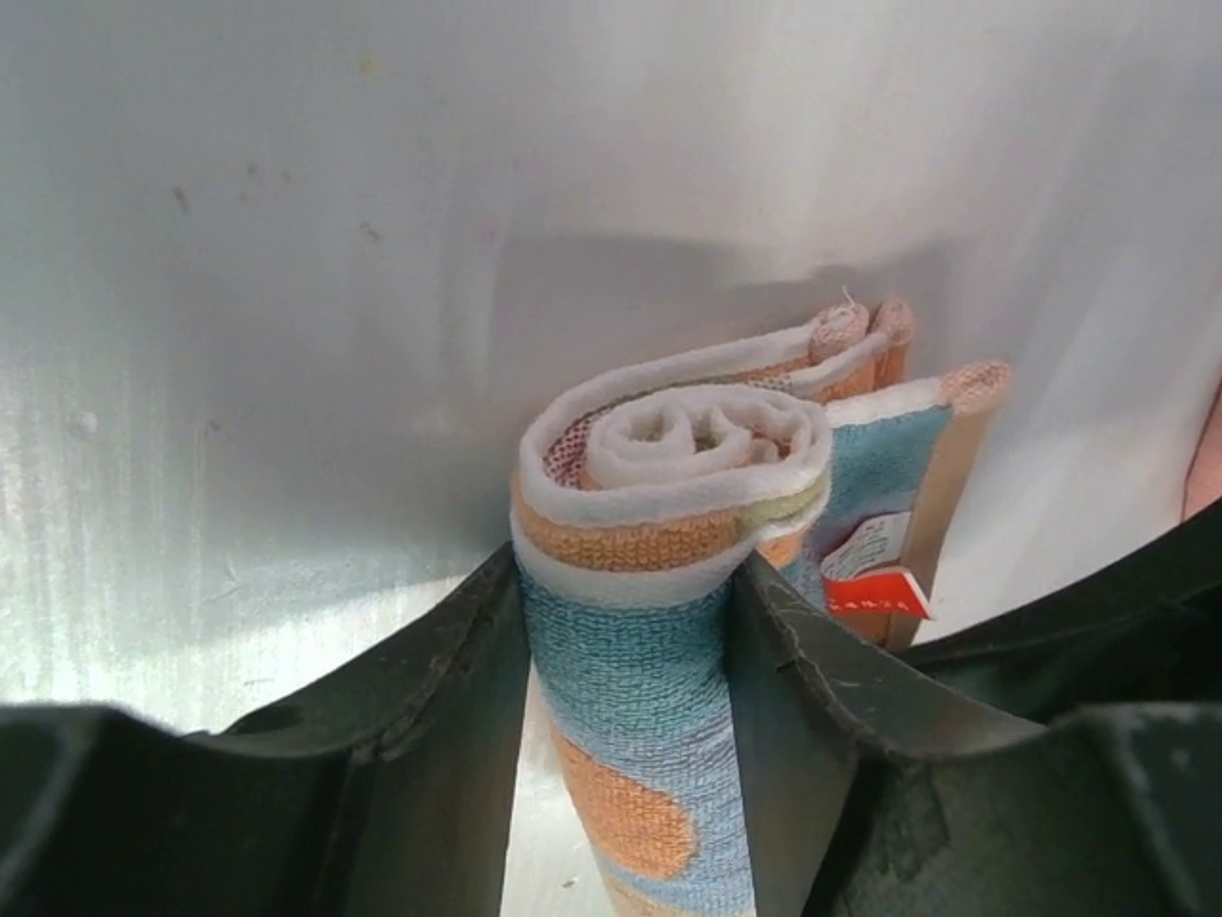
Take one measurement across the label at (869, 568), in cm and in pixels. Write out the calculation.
Actual size: about 2.0 cm
Opposite edges: (861, 525), (878, 611)
Size in the image = sqrt((878 - 861)^2 + (611 - 525)^2) = 88 px
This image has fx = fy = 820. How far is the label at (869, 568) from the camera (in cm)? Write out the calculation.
Depth = focal length * actual size / size in the image = 820 * 2.0 / 88 = 18.6 cm
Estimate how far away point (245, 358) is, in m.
0.106
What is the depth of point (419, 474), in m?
0.131
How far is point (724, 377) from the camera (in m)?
0.153
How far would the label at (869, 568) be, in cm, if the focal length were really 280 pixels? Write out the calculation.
Depth = focal length * actual size / size in the image = 280 * 2.0 / 88 = 6.4 cm
